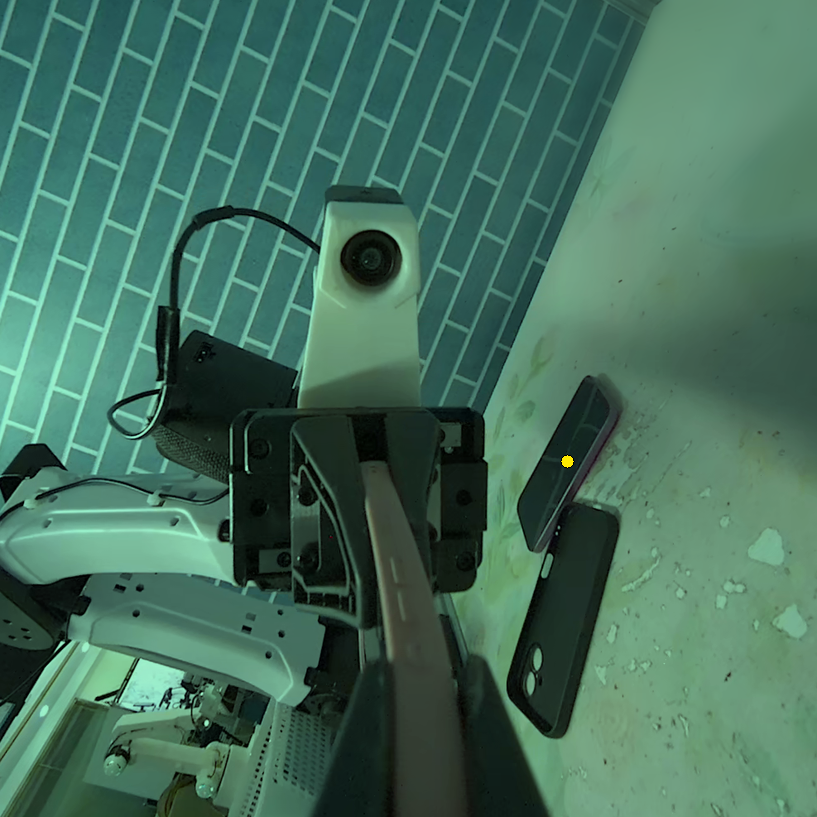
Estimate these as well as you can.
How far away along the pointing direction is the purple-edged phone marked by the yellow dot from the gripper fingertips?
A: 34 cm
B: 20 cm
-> A
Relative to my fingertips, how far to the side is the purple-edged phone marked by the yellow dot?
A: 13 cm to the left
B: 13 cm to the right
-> B
